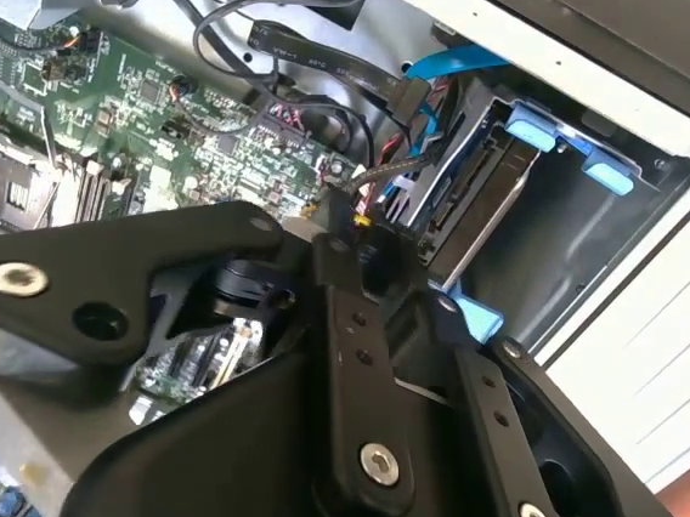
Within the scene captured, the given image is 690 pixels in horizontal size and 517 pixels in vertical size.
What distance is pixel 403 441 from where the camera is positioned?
2.85 inches

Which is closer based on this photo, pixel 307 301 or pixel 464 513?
pixel 464 513

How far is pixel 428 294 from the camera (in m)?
0.130

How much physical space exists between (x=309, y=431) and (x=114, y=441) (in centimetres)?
2.8

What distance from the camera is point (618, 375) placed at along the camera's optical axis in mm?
383

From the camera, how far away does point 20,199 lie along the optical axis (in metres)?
0.360

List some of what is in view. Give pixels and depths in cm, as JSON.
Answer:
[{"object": "disk", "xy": [479, 195], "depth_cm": 17.7}]

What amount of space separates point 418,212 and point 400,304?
70 mm

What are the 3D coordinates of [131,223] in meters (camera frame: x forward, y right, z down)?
(0.090, -0.040, -0.007)

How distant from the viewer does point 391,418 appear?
2.95 inches

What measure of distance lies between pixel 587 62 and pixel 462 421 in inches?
4.30

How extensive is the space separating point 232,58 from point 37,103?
14.5cm

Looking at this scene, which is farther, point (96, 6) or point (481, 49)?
point (96, 6)

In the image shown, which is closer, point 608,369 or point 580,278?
point 580,278

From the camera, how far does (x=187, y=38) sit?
0.988 ft

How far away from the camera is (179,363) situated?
41.5 centimetres

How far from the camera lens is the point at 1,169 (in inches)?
13.74

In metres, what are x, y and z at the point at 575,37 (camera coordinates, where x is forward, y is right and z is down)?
(0.132, 0.065, -0.062)
